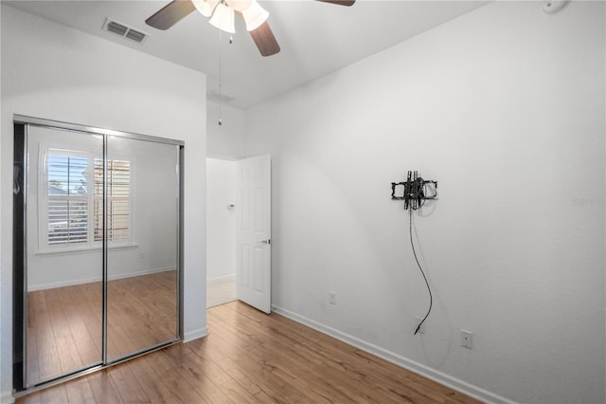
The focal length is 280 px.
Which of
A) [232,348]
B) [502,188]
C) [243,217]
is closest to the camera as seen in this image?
[502,188]

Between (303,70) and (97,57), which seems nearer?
(97,57)

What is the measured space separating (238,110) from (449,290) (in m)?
3.73

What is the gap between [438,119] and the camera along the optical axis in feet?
7.76

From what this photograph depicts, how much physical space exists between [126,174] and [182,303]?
4.79 feet

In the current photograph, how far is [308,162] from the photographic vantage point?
3.45 metres

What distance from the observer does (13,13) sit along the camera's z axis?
2131 millimetres

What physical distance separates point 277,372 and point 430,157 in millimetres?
2301

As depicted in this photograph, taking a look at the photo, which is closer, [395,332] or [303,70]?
[395,332]

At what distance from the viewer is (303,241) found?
3496 millimetres

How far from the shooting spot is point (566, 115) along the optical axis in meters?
1.81

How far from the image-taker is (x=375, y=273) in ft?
9.10

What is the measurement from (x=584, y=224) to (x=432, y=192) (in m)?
0.95

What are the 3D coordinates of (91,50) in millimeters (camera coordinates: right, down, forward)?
(-1881, -1342, 2477)

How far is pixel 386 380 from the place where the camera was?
7.70 feet

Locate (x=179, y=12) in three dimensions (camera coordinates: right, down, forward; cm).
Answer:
(-75, -114, 168)

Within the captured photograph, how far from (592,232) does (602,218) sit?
0.33ft

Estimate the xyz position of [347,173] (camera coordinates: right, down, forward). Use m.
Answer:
(0.49, -0.31, 3.03)

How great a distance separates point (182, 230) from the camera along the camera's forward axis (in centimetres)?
302

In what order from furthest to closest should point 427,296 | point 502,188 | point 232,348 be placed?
point 232,348 > point 427,296 > point 502,188

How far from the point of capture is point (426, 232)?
2422 millimetres

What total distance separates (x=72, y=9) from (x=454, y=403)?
4.17 meters
